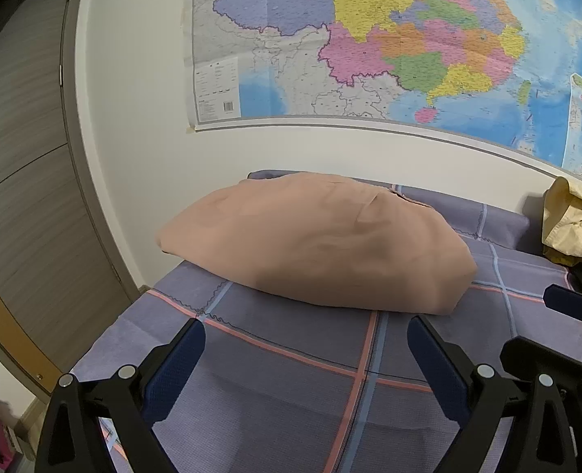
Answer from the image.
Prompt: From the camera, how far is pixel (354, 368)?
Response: 18.0 cm

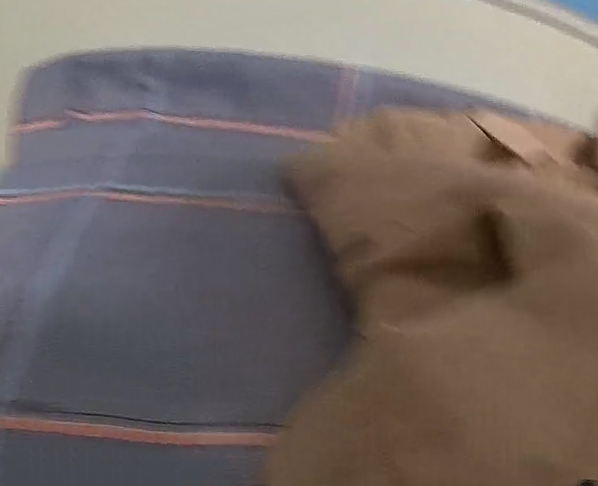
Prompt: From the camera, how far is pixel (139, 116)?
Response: 38.8 cm

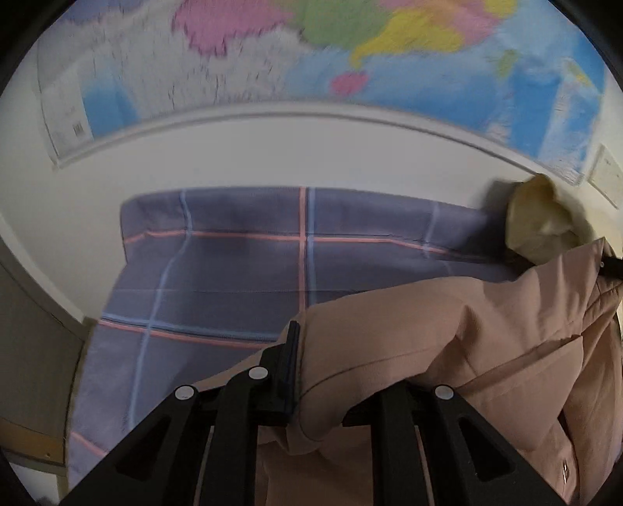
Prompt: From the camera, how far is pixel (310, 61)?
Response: 17.8 cm

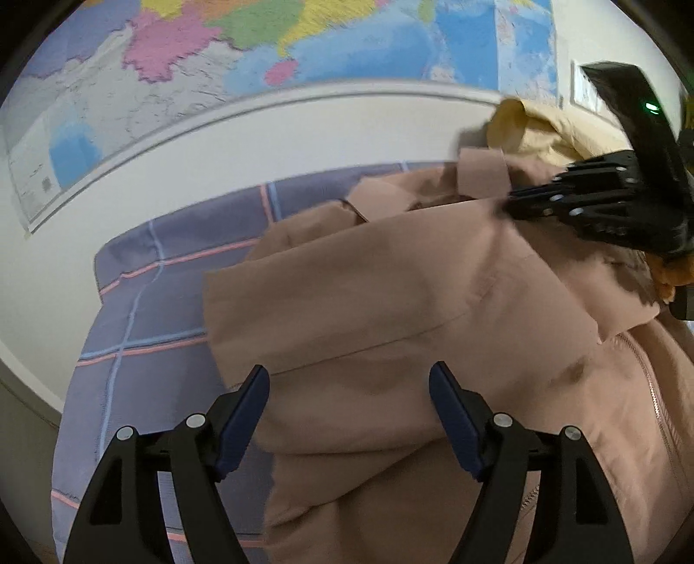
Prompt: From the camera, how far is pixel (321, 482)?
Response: 10.1 cm

